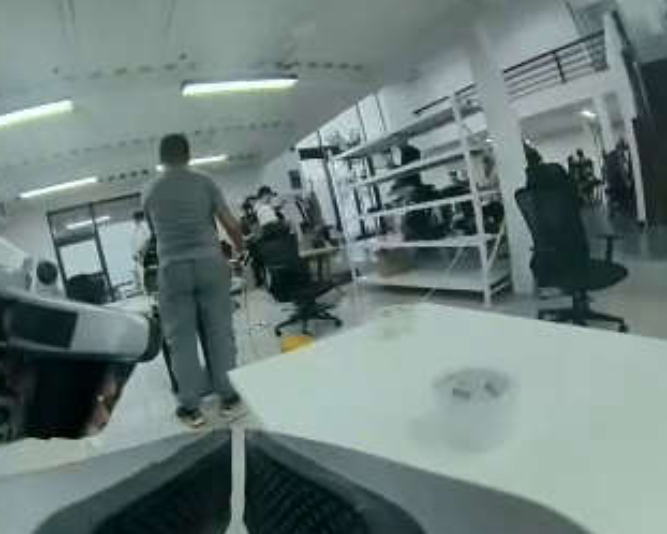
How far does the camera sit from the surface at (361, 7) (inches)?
64.0 inches
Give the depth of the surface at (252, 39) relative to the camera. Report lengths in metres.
1.639 metres
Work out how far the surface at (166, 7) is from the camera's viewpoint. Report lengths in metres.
1.115 metres
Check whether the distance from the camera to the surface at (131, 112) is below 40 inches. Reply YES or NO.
NO
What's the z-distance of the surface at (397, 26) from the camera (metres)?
1.932 metres
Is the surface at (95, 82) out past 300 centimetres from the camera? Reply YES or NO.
NO
